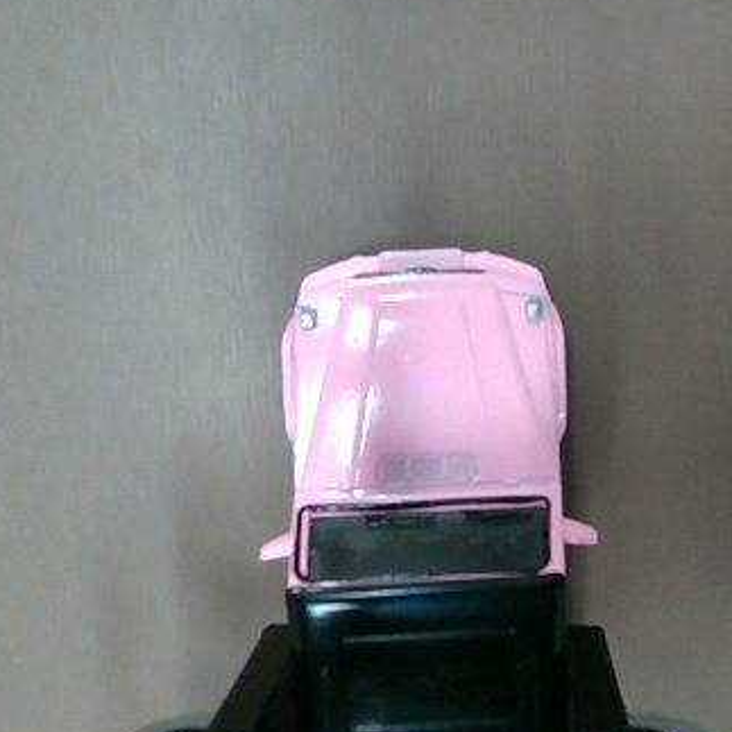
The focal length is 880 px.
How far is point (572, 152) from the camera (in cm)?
17.1
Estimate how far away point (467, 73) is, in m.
0.168
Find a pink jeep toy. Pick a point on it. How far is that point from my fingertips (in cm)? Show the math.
Where the fingertips would meet: pixel (432, 670), depth ~ 16.4 cm
Pink jeep toy: pixel (422, 352), depth ~ 14.7 cm
Forward = object depth - fingertip depth = 14.7 - 16.4 = -1.7 cm
Right of the fingertips ~ 0.0 cm
Down from the fingertips ~ -6.0 cm
Distance = sqrt(forward**2 + right**2 + down**2) = sqrt((-1.7)**2 + 0.0**2 + (-6.0)**2) = 6.2 cm
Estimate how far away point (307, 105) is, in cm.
16.6
